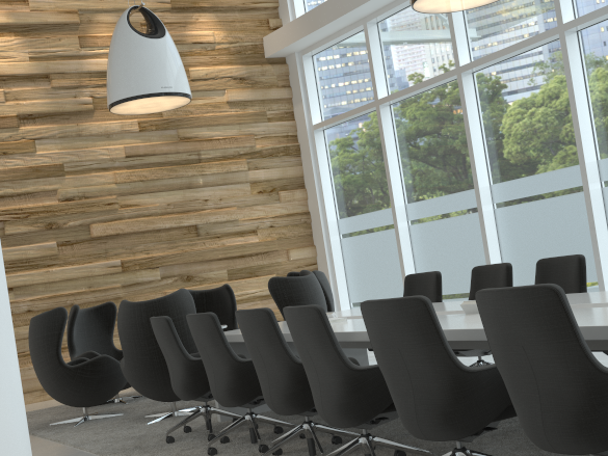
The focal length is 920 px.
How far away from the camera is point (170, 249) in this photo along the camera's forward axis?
12.5m

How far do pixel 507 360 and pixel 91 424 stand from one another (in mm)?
5823

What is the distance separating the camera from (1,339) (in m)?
2.98

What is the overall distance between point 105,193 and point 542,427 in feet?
31.1

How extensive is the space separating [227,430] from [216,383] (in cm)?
33

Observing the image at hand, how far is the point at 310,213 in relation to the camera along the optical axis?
44.4ft

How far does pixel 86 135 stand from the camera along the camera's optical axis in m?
12.2

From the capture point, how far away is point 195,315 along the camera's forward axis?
20.1ft

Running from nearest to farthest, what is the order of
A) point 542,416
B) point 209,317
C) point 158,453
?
point 542,416, point 209,317, point 158,453

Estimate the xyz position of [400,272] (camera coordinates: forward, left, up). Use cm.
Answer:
(1230, -128, -60)

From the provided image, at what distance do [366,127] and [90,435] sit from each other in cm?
631

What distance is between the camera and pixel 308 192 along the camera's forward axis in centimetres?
1351

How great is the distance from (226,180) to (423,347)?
926cm

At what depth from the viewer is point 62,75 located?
39.8ft

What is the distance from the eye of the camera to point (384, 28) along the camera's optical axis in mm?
12090

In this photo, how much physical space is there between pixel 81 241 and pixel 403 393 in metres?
8.57

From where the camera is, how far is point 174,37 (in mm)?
12858

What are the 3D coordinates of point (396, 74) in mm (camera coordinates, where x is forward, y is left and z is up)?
(11975, -1187, 1975)

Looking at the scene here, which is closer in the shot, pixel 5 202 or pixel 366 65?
pixel 5 202

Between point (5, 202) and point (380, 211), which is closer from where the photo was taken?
point (5, 202)

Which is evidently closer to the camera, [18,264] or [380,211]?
[18,264]

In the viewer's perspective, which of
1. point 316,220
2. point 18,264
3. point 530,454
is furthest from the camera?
point 316,220

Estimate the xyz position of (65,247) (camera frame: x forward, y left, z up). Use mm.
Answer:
(11921, 3100, -258)
